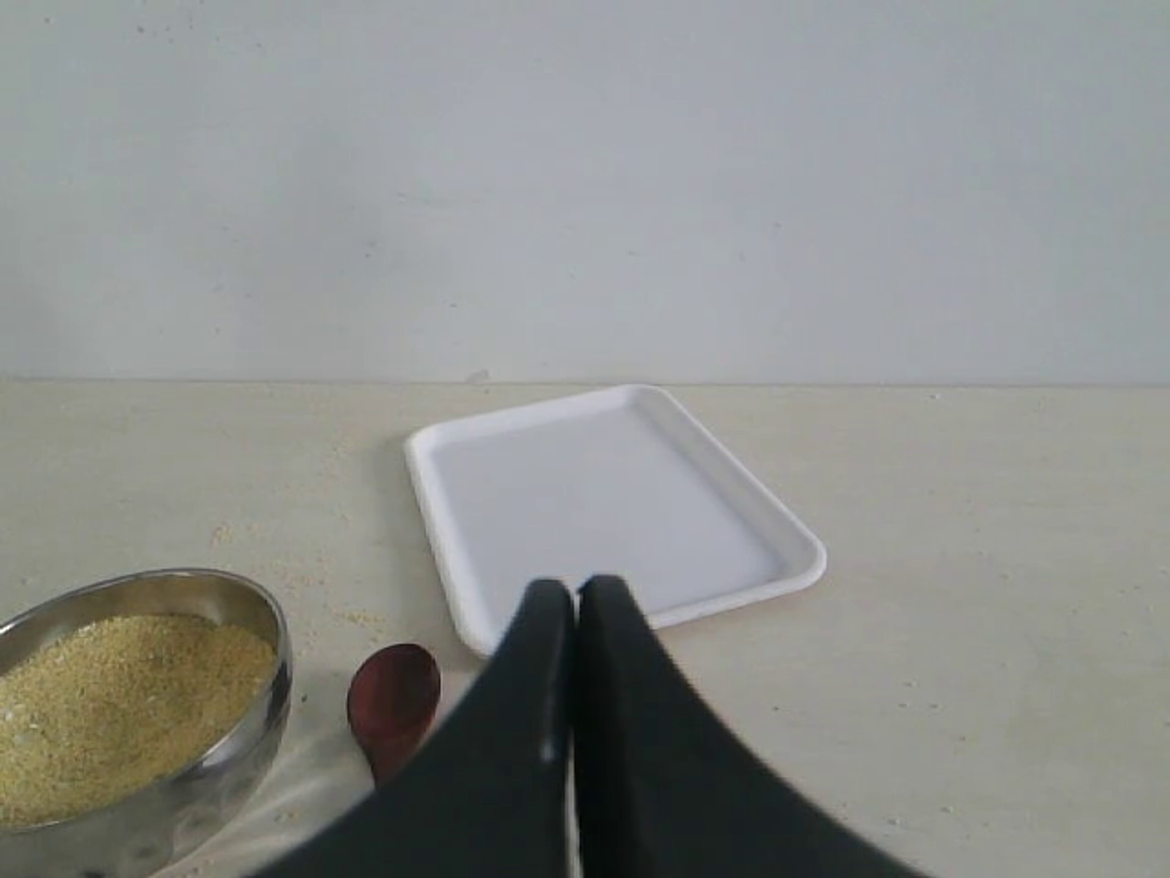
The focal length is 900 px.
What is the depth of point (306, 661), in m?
0.441
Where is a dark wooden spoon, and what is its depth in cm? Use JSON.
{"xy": [395, 686], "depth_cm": 40.5}
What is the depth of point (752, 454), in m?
0.597
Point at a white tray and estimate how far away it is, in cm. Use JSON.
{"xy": [571, 489], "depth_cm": 56.8}
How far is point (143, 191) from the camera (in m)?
0.681
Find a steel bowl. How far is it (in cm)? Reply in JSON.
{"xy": [123, 840], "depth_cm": 29.7}
